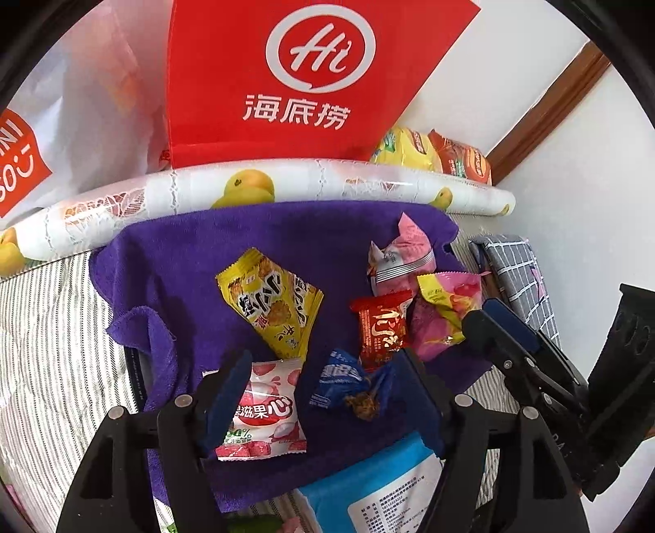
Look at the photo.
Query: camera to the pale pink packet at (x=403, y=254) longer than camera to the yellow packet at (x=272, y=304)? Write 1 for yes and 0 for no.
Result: 1
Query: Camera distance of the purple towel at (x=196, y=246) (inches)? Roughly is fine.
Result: 7in
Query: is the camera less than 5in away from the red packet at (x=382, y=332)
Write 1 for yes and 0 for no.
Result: 0
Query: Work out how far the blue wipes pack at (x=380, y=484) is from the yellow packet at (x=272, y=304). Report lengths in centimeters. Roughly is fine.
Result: 14cm
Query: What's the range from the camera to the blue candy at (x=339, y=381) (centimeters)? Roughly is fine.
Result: 18cm
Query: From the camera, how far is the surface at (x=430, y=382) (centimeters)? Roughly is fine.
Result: 8cm
